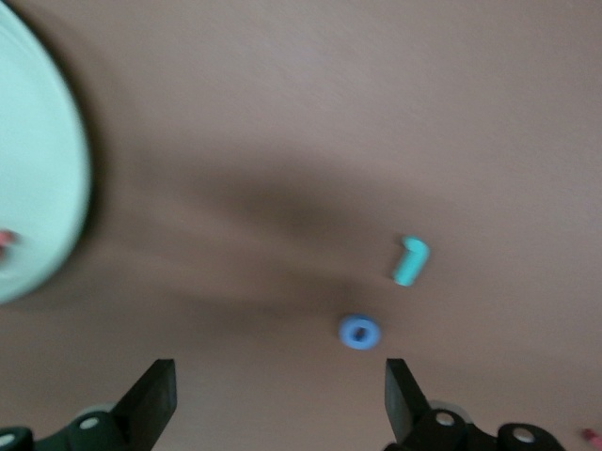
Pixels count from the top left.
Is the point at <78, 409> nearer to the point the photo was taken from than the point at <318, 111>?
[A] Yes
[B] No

[B]

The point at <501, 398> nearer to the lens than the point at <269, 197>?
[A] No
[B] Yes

[A]

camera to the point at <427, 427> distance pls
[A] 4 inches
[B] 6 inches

[A]

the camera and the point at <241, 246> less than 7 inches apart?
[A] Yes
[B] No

[B]

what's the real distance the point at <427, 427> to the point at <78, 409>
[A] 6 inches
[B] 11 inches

[B]

